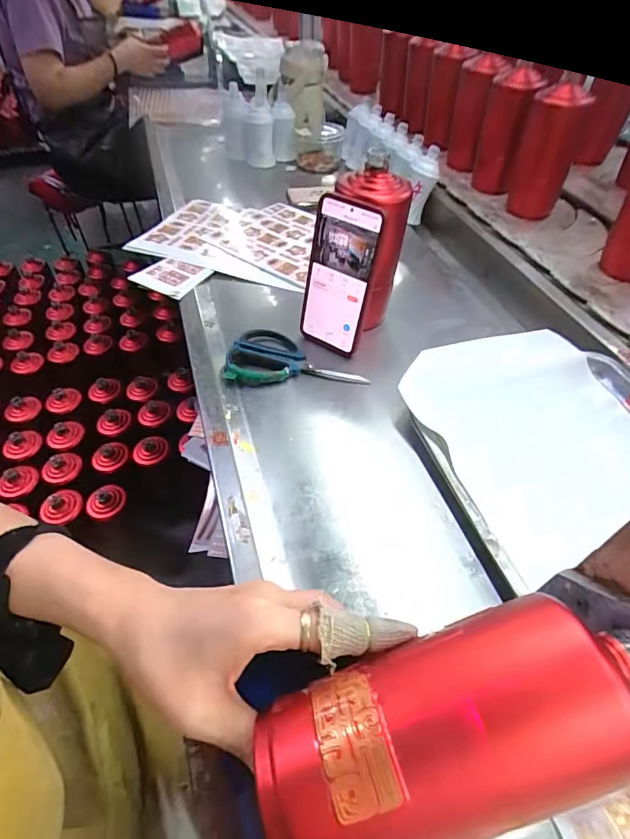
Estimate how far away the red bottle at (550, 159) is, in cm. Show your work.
Opposite edges: (571, 81), (524, 219)
True span parallel to the image plane ~ 24.0 cm
Span in the image = sqrt((571 - 524)**2 + (219 - 81)**2) = 146 px
Focal length ~ 450 px
Depth = focal length * true span / span in the image = 450 * 24.0 / 146 = 74.0 cm
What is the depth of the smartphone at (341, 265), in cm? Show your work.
Opposite edges: (353, 199), (322, 346)
True span parallel to the image plane ~ 17.0 cm
Span in the image = sqrt((353 - 322)**2 + (346 - 199)**2) = 150 px
Depth = focal length * true span / span in the image = 450 * 17.0 / 150 = 51.0 cm
